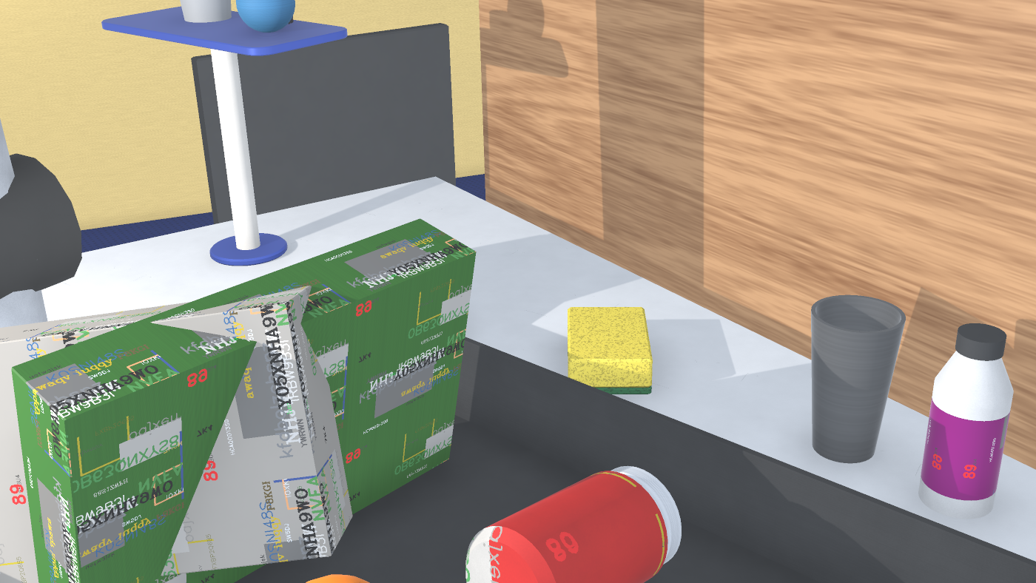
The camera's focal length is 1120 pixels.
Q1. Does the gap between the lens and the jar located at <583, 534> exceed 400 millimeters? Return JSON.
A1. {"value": true}

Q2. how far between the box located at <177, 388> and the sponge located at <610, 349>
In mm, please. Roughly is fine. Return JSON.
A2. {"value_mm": 428}

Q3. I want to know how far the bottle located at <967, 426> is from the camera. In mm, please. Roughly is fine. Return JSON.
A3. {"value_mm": 739}

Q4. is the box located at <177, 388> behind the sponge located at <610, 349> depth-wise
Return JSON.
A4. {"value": false}

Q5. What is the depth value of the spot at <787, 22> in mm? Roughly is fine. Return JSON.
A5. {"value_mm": 1027}

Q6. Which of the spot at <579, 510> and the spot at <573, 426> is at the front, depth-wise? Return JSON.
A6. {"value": "spot at <579, 510>"}

